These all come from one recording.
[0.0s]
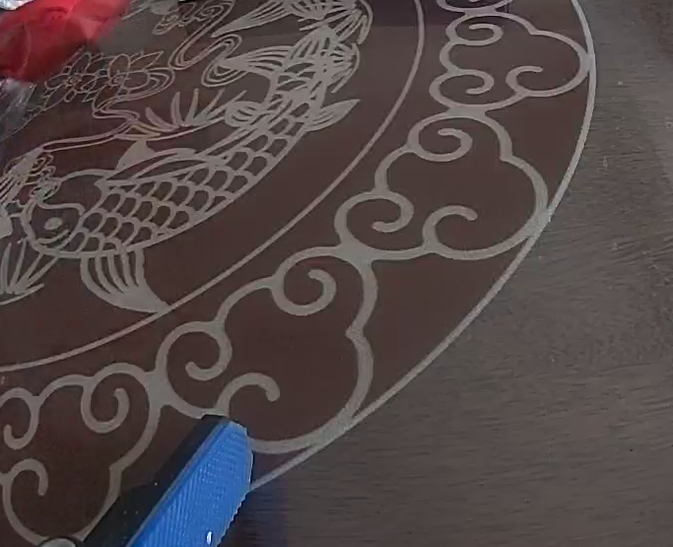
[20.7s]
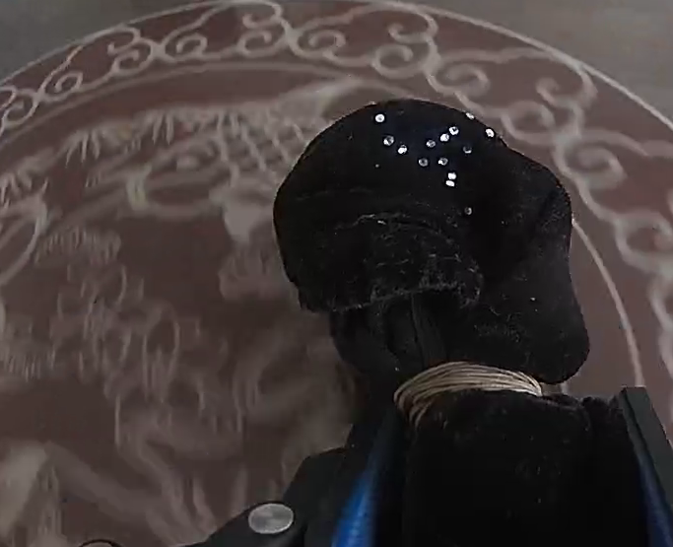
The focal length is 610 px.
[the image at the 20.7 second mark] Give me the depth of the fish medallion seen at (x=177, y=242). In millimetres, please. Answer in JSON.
{"value_mm": 164}
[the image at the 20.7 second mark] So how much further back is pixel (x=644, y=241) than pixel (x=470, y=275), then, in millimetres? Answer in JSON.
{"value_mm": 41}
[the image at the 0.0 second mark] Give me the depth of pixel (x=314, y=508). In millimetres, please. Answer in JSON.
{"value_mm": 114}
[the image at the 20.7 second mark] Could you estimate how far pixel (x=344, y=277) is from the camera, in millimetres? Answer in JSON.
{"value_mm": 108}
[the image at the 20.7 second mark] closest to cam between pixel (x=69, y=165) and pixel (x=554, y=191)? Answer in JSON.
{"value": "pixel (x=554, y=191)"}
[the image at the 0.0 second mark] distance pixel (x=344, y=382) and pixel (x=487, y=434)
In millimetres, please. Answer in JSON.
{"value_mm": 32}
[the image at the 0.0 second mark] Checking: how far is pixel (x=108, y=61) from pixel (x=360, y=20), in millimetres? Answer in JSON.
{"value_mm": 106}
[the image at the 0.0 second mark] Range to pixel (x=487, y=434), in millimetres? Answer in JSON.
{"value_mm": 114}
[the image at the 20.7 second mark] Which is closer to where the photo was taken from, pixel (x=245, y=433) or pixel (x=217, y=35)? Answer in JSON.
{"value": "pixel (x=245, y=433)"}
